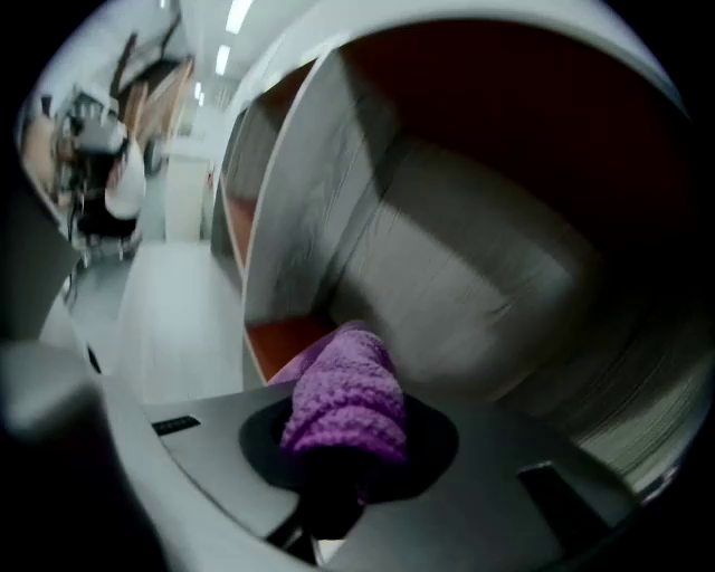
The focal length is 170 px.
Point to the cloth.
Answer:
(346, 397)

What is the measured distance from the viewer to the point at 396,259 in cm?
19.7

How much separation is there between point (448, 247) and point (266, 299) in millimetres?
212

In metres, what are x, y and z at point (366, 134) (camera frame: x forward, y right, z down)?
(0.128, 0.009, -0.143)

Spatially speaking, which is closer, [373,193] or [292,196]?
[292,196]

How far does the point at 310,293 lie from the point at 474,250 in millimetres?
206

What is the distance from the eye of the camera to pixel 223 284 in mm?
529

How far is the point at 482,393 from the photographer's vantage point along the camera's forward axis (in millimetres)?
144

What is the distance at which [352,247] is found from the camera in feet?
0.752

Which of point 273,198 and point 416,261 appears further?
point 416,261

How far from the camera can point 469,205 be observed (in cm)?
13.9

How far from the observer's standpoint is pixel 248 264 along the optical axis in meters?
0.147

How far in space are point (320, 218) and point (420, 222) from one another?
10.9 centimetres

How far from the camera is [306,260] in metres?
0.192

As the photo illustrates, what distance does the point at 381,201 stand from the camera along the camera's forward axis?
19.8 cm

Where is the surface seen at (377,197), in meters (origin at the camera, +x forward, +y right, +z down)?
(0.192, 0.024, -0.108)

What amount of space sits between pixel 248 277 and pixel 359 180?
154mm

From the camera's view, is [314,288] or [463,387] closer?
[463,387]
